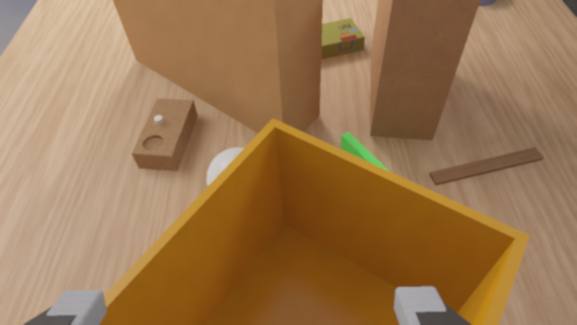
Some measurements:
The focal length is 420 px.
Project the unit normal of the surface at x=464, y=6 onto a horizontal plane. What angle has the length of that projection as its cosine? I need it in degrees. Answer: 0
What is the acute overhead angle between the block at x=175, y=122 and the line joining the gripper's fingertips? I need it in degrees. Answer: 83
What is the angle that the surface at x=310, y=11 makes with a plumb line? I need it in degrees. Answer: 0
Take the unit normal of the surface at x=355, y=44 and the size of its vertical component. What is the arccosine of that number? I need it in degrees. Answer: 89
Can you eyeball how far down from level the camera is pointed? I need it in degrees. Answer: 51
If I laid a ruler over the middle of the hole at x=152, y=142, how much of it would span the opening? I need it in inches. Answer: 0.8
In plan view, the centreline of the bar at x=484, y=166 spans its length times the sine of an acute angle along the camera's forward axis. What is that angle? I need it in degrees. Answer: 14
